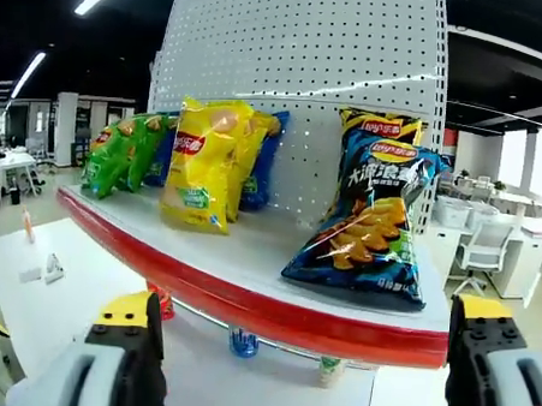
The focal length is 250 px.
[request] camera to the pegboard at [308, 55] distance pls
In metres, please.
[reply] Close to 0.42 m.
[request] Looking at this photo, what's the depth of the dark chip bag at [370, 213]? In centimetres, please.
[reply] It's roughly 20 cm from the lens.
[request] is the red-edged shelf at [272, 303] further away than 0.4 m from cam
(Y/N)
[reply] N
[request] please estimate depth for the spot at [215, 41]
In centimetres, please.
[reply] It's 50 cm away.
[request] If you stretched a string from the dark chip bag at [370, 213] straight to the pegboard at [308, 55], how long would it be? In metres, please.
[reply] That's roughly 0.36 m.
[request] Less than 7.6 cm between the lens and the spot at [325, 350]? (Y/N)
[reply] N
